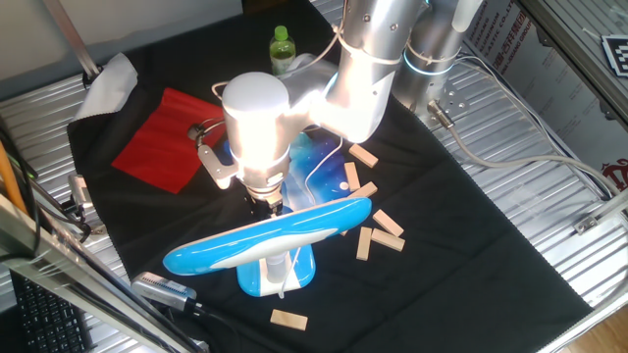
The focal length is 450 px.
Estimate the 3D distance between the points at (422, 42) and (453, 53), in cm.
8.4
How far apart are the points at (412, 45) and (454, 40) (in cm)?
9.8
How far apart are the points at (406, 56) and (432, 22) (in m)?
0.136
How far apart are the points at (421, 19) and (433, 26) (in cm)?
4.3
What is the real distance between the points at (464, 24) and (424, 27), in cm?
8.5
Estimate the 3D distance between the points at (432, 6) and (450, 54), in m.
0.142
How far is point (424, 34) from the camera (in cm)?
100.5
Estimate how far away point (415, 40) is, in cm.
103.6
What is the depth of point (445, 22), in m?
0.950
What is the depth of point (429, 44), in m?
1.014
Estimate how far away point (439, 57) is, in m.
1.038
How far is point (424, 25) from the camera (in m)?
0.995
